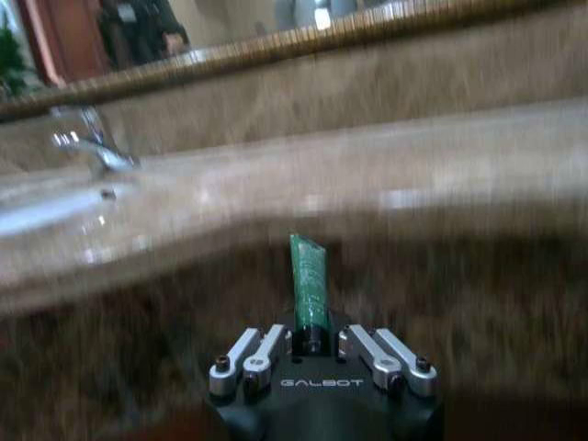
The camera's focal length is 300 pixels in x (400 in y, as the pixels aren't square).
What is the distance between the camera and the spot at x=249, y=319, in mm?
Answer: 418 mm
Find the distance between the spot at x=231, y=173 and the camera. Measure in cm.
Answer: 55.0 cm
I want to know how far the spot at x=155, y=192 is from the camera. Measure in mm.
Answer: 520 mm
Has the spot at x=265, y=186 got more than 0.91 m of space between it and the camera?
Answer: no
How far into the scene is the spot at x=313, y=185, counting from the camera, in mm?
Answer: 421 mm
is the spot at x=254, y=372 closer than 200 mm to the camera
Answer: yes
